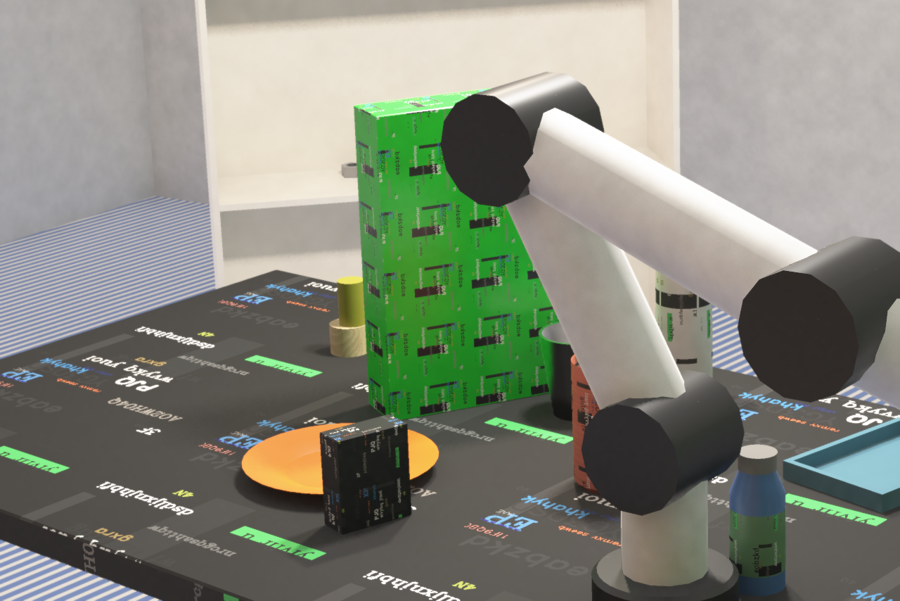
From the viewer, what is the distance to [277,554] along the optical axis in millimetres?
1801

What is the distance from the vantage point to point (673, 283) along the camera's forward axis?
206.9 cm

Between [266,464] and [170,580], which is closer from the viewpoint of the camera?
[170,580]

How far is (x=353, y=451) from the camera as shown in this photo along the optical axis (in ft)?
5.973

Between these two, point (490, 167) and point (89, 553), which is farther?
point (89, 553)

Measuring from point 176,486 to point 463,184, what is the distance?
0.481 meters

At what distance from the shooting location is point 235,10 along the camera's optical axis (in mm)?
3402

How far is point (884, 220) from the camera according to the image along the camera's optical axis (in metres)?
4.760

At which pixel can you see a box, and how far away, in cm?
[365, 473], 183.3 cm

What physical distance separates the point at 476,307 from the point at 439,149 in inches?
6.24

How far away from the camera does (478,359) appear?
2.108 metres

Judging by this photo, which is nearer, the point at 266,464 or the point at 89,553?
the point at 89,553

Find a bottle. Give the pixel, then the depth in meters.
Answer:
[758, 522], 1.672 meters

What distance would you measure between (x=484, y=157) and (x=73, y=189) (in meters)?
4.339

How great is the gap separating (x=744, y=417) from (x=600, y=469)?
1.571ft

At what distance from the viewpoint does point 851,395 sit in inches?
170.10

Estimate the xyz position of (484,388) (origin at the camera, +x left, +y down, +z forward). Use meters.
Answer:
(-0.033, 0.083, 2.119)

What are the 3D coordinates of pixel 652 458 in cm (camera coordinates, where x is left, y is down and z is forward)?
(-14.3, 11.2, 158.3)

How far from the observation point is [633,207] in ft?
4.901
